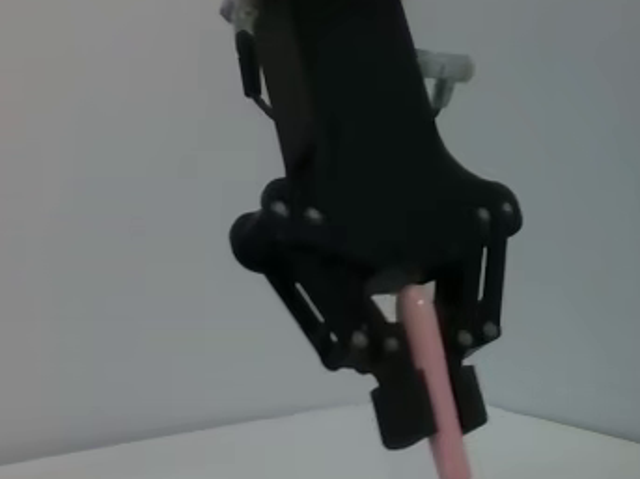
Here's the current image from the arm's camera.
1. What's the front-to-back distance from the spot at <327, 125> to the spot at <301, 379>, relative to the camera? Give it in metres. No need to be exact.
0.63 metres
2. For the spot at <400, 174> and the spot at <521, 75>, which is farther from the camera?
the spot at <521, 75>
3. Depth reading at the spoon at pixel <445, 427>? Give it in metres. No need to be exact.
0.33 metres
4. What depth does the camera see the spot at <185, 118> at? Give it in metres. No need to be exact.
0.91 metres
